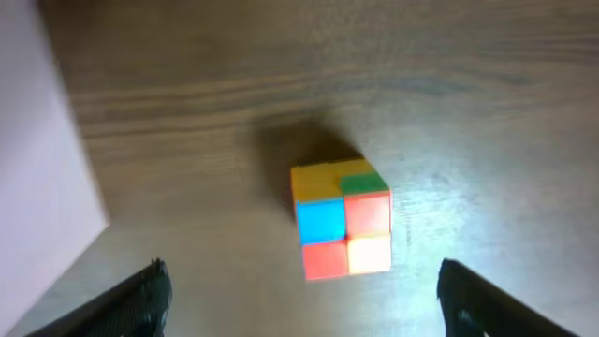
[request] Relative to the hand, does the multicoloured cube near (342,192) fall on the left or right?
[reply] Right
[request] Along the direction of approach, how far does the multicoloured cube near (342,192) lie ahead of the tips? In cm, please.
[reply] 7.2 centimetres
